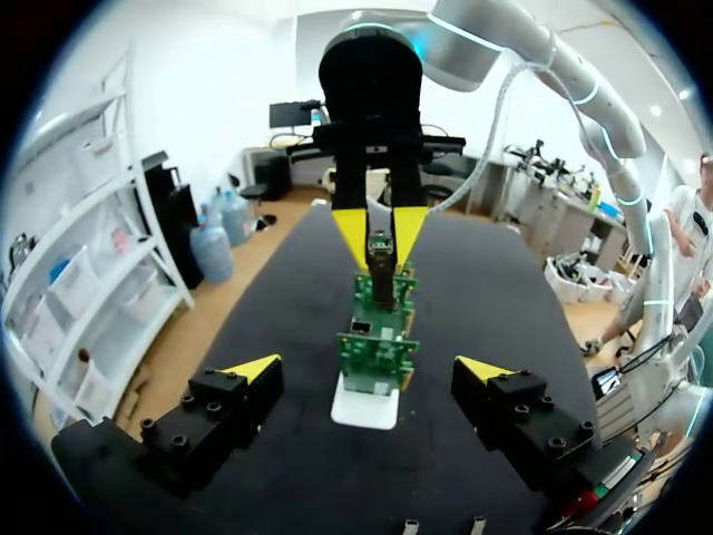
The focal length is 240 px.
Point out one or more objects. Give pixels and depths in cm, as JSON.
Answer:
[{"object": "silvery network port", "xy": [363, 328], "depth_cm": 18.9}]

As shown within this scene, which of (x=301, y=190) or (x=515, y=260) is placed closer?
(x=515, y=260)

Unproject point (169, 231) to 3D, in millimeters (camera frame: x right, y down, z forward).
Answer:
(-1299, -277, 1136)

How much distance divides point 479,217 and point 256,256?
2.392 metres

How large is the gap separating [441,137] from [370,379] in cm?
23.1

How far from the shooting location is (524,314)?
0.394 m

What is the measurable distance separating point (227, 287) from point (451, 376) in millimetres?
1607

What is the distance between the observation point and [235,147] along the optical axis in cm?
196.6

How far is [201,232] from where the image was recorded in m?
1.294

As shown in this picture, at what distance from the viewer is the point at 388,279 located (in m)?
0.141

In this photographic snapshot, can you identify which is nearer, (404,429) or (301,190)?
(404,429)

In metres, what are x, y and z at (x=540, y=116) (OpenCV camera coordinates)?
(2.115, -1.903, 1.777)

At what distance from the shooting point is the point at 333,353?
13.05 inches

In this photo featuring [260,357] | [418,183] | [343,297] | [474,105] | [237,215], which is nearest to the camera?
[418,183]

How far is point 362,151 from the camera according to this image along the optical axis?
0.513 feet

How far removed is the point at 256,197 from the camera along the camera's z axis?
185.8cm

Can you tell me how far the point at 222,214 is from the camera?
1.664 m

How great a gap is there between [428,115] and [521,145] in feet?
3.973
